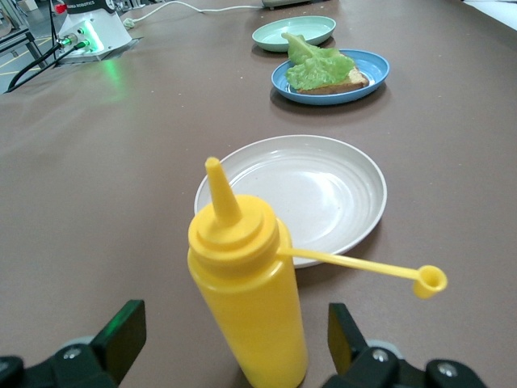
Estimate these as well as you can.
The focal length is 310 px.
Input: How far does the yellow squeeze bottle sit to either side of the jaws? Report lengths in cm.
Output: 0.4 to the right
Input: The gripper should point straight at the bread slice. How far must it move in each in-plane direction? Report lengths in cm.
Output: 16.8 to the right; 20.2 up
Input: Still short of the bread slice after the jaws advance 20 cm straight ahead?
Output: yes
